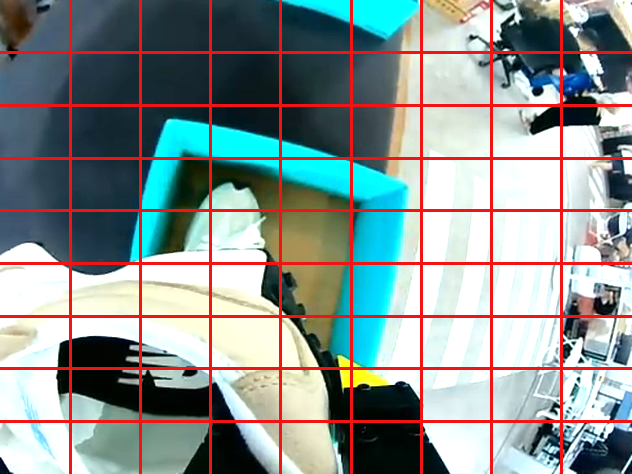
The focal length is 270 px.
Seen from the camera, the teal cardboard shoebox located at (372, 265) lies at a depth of 1.2 ft.
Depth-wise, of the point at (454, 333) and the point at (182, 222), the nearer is the point at (182, 222).
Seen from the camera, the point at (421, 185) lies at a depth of 4.8 ft.
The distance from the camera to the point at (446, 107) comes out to 5.1 ft.
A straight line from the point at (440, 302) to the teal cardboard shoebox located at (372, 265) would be 4.5 ft long.
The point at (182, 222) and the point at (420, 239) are 4.4 ft apart.
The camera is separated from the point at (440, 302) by 4.9 ft.
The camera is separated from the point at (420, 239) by 4.7 ft.
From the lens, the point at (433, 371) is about 4.9 ft away.
